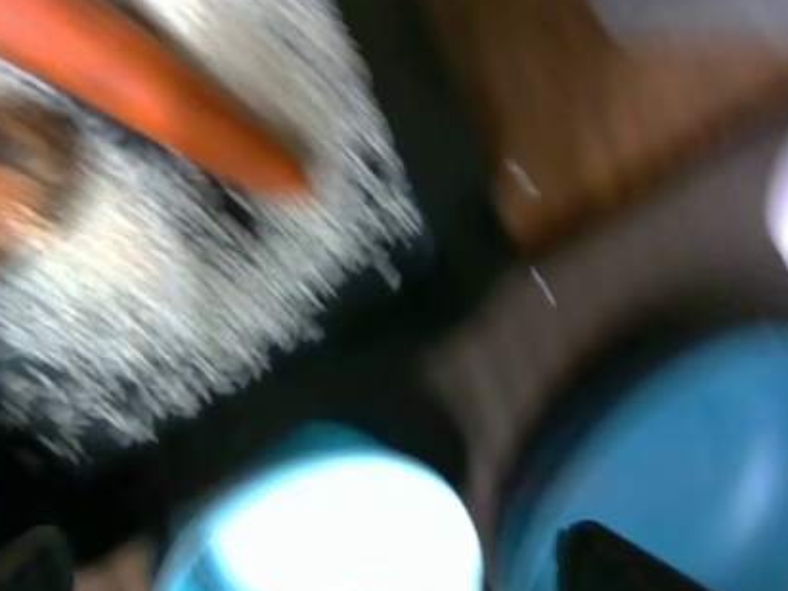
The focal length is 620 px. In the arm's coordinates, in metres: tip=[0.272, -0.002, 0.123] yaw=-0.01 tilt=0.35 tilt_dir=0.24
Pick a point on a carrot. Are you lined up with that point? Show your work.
Carrot: at (58, 31)
Going straight down, the gripper lands at: (184, 300)
Offset right in the image ~ -0.029 m
Offset up in the image ~ 0.080 m
Image right, in the arm's axes = (cos(yaw), sin(yaw)) = (cos(-0.01), sin(-0.01)) = (1.000, -0.010)
Image up, in the arm's axes = (-sin(yaw), cos(yaw)) = (0.010, 1.000)
Move = offset right * image right + offset up * image up = -0.029 * (1.000, -0.010) + 0.080 * (0.010, 1.000) = (-0.028, 0.080) m
New position = tip + move = (0.272, -0.002) + (-0.028, 0.080) = (0.244, 0.078) m
Distance to move = sqrt((-0.028)**2 + 0.080**2) = 0.085 m
Lined up (within 0.02 m)? 0.085 >= 0.02, so no
